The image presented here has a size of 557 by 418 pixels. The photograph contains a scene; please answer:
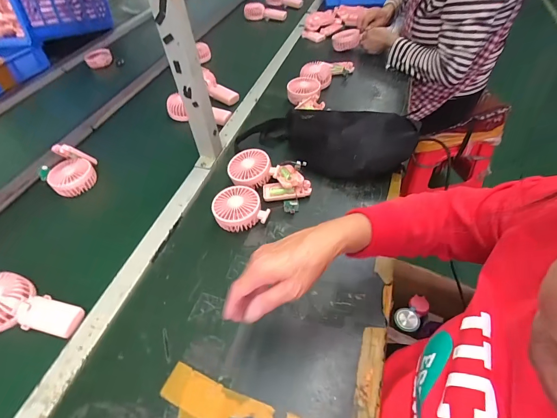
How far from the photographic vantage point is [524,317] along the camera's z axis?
0.778 ft

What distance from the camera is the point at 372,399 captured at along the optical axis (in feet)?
1.259

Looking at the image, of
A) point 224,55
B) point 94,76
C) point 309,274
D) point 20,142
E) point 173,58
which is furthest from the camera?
point 224,55

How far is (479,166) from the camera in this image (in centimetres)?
117.7

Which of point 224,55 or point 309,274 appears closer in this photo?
point 309,274

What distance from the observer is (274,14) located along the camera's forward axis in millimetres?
1271

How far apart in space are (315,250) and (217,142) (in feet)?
1.508

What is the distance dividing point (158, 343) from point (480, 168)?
1239 mm

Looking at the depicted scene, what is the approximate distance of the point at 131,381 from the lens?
0.425 meters

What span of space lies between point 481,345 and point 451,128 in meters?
0.967

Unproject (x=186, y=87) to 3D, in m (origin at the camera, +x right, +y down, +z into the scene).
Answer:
(-0.170, -0.225, 0.579)

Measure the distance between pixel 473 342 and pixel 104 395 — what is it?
0.445 m

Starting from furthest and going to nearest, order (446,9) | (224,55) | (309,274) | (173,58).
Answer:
(224,55) > (446,9) > (173,58) > (309,274)

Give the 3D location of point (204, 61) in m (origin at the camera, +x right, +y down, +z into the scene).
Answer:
(-0.258, -0.515, 1.094)

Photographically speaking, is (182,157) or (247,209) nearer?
(247,209)

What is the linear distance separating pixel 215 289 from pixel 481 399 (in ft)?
1.228

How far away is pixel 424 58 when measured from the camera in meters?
0.828

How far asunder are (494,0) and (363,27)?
1.188 feet

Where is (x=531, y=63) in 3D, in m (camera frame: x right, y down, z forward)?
(0.790, -0.452, 0.974)

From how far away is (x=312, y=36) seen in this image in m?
1.097

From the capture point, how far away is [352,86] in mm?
874

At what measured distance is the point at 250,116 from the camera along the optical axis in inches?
32.96

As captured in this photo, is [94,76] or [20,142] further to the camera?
[94,76]
